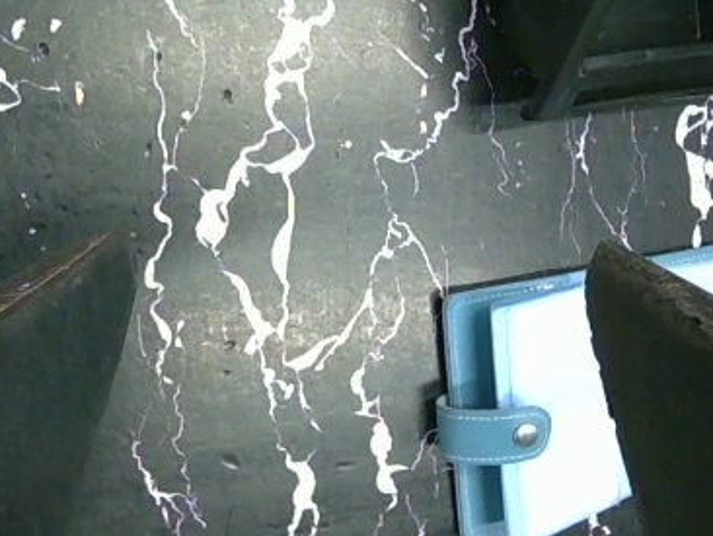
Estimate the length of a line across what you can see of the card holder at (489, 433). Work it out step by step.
Physical size ≈ 9.9 cm
Edge pixels: (499, 282), (546, 531)
Size in the image = √((546 − 499)² + (531 − 282)²) = 253 px
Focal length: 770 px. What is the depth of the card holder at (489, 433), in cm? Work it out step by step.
Distance from the camera = focal length × physical size / size in the image = 770 × 9.9 / 253 = 30.1 cm
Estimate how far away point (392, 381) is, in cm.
30.0
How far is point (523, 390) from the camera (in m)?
0.293
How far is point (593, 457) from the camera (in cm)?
31.2
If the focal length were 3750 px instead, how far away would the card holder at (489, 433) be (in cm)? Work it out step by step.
Distance from the camera = focal length × physical size / size in the image = 3750 × 9.9 / 253 = 146.7 cm
